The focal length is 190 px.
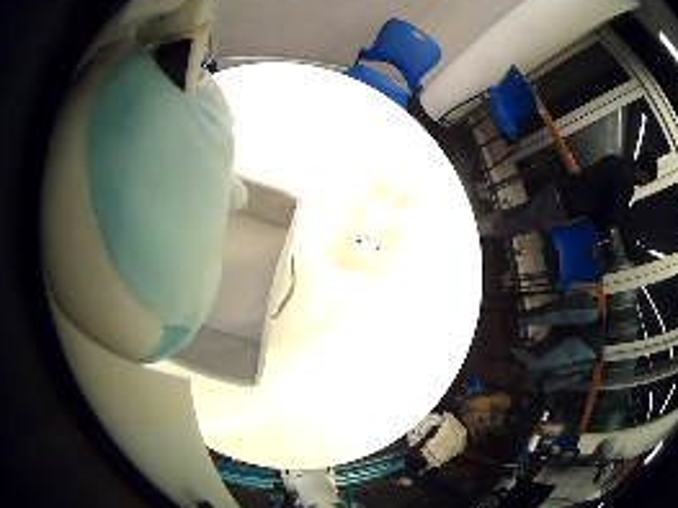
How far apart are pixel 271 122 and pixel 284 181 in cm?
16.4

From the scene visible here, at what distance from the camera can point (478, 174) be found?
1807 millimetres

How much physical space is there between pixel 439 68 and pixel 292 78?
1.837m

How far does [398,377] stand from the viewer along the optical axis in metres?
0.396

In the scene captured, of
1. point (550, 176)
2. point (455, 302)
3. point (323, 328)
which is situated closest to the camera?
point (323, 328)

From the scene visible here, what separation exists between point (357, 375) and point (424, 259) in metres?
0.316

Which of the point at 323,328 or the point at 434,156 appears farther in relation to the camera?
the point at 434,156

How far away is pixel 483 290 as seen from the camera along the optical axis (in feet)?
4.979

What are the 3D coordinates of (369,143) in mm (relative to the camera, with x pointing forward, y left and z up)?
(463, -72, 298)

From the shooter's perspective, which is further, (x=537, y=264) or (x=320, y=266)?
(x=537, y=264)

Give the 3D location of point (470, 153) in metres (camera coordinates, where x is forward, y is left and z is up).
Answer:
(1.829, -1.616, 1.262)

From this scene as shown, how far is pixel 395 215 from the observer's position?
1.155 feet

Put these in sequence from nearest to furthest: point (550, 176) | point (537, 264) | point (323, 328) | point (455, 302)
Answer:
point (323, 328), point (455, 302), point (550, 176), point (537, 264)

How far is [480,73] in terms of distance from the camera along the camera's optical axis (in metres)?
0.953

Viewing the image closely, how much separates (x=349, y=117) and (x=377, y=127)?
0.296 feet

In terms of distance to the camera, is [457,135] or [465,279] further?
[457,135]

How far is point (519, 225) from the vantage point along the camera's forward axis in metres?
0.989

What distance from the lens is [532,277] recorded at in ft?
4.923

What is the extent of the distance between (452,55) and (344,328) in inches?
90.23

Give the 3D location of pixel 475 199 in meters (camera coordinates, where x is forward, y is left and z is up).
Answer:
(1.687, -1.471, 0.569)

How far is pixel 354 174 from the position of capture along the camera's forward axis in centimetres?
43.7

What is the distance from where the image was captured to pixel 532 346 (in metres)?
0.886

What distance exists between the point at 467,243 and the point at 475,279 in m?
0.120
